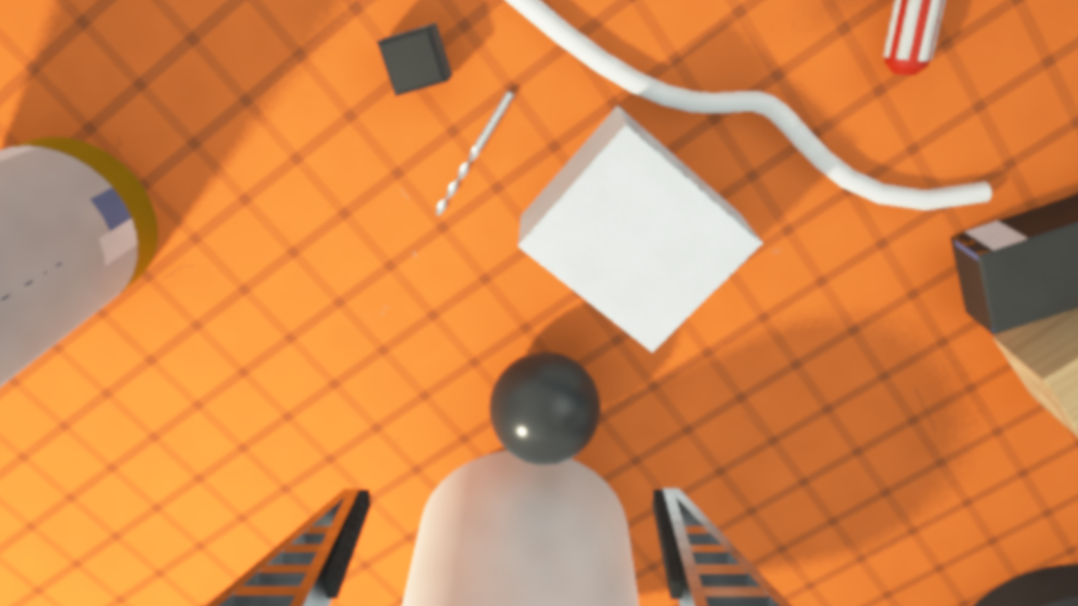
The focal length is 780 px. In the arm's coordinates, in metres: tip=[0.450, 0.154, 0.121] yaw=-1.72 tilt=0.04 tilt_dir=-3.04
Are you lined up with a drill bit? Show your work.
Drill bit: at (476, 149)
Spot straight below the gripper: (524, 295)
Offset right in the image ≈ -0.015 m
Offset up in the image ≈ 0.054 m
Image right, in the arm's axes = (cos(yaw), sin(yaw)) = (cos(-1.72), sin(-1.72)) = (-0.149, -0.989)
Image up, in the arm's axes = (-sin(yaw), cos(yaw)) = (0.989, -0.149)
Move = offset right * image right + offset up * image up = -0.015 * (-0.149, -0.989) + 0.054 * (0.989, -0.149) = (0.056, 0.007) m
Target = tip + move = (0.450, 0.154) + (0.056, 0.007) = (0.506, 0.161) m
Length of the move = sqrt(0.056^2 + 0.007^2) = 0.056 m
Lined up (within 0.02 m)? 0.056 >= 0.02, so no
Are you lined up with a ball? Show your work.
Ball: at (544, 407)
Spot straight below the gripper: (524, 295)
Offset right in the image ≈ 0.008 m
Offset up in the image ≈ -0.024 m
Image right, in the arm's axes = (cos(yaw), sin(yaw)) = (cos(-1.72), sin(-1.72)) = (-0.149, -0.989)
Image up, in the arm's axes = (-sin(yaw), cos(yaw)) = (0.989, -0.149)
Move = offset right * image right + offset up * image up = 0.008 * (-0.149, -0.989) + (-0.024) * (0.989, -0.149) = (-0.025, -0.004) m
Target = tip + move = (0.450, 0.154) + (-0.025, -0.004) = (0.425, 0.150) m
Length of the move = sqrt((-0.025)^2 + (-0.004)^2) = 0.025 m
Lined up (within 0.02 m)? 0.025 >= 0.02, so no
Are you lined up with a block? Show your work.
Block: at (635, 232)
Spot straight below the gripper: (524, 295)
Offset right in the image ≈ 0.036 m
Offset up in the image ≈ 0.036 m
Image right, in the arm's axes = (cos(yaw), sin(yaw)) = (cos(-1.72), sin(-1.72)) = (-0.149, -0.989)
Image up, in the arm's axes = (-sin(yaw), cos(yaw)) = (0.989, -0.149)
Move = offset right * image right + offset up * image up = 0.036 * (-0.149, -0.989) + 0.036 * (0.989, -0.149) = (0.030, -0.041) m
Target = tip + move = (0.450, 0.154) + (0.030, -0.041) = (0.480, 0.113) m
Length of the move = sqrt(0.030^2 + (-0.041)^2) = 0.051 m
Lined up (within 0.02 m)? 0.051 >= 0.02, so no
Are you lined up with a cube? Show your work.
Cube: at (415, 60)
Spot straight below the gripper: (524, 295)
Offset right in the image ≈ -0.031 m
Offset up in the image ≈ 0.085 m
Image right, in the arm's axes = (cos(yaw), sin(yaw)) = (cos(-1.72), sin(-1.72)) = (-0.149, -0.989)
Image up, in the arm's axes = (-sin(yaw), cos(yaw)) = (0.989, -0.149)
Move = offset right * image right + offset up * image up = -0.031 * (-0.149, -0.989) + 0.085 * (0.989, -0.149) = (0.089, 0.018) m
Target = tip + move = (0.450, 0.154) + (0.089, 0.018) = (0.539, 0.172) m
Length of the move = sqrt(0.089^2 + 0.018^2) = 0.091 m
Lined up (within 0.02 m)? 0.091 >= 0.02, so no
